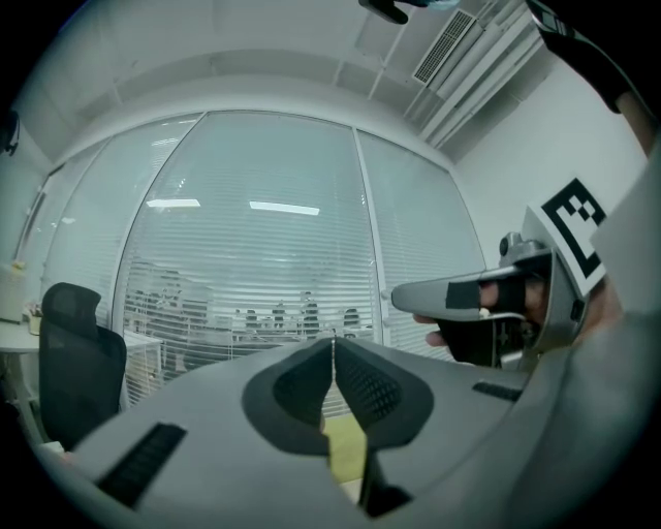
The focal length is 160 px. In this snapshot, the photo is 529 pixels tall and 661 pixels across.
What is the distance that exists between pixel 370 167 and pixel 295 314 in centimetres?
87.6

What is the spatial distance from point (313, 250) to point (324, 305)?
0.206 meters

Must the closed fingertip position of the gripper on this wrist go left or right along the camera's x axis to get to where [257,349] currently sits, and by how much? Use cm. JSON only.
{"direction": "left", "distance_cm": 24.6}

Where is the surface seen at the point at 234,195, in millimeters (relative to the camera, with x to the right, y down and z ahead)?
(-394, -279, 543)

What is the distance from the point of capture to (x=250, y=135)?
0.657 meters

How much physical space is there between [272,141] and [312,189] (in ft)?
1.347

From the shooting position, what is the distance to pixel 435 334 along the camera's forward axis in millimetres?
128

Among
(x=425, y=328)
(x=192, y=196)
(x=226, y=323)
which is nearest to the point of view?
(x=226, y=323)

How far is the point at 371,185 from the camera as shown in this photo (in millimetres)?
773

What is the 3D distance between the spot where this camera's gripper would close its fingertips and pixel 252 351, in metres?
0.470

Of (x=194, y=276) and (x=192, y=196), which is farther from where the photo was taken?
(x=192, y=196)

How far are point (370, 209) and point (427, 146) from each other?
53.98 inches

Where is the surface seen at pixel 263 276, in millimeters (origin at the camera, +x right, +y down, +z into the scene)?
(-230, 41, 502)

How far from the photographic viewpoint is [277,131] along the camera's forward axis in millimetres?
718

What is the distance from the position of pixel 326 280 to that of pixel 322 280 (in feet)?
0.051

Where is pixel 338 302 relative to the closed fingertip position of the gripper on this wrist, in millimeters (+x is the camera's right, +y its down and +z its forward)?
(15, 84, 442)

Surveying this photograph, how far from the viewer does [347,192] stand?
71.0cm

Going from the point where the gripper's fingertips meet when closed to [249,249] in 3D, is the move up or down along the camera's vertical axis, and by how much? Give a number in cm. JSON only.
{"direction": "up", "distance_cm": 10.6}

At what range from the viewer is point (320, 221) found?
2.045 ft

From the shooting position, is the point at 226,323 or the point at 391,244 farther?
the point at 391,244

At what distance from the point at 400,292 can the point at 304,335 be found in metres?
0.444

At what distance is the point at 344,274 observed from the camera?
0.588 m

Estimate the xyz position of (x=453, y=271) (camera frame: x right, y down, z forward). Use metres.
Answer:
(0.729, 0.041, 0.793)

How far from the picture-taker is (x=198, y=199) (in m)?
0.492

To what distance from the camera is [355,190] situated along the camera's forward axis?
2.396ft

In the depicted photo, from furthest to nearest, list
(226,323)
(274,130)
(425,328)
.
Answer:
(274,130)
(425,328)
(226,323)
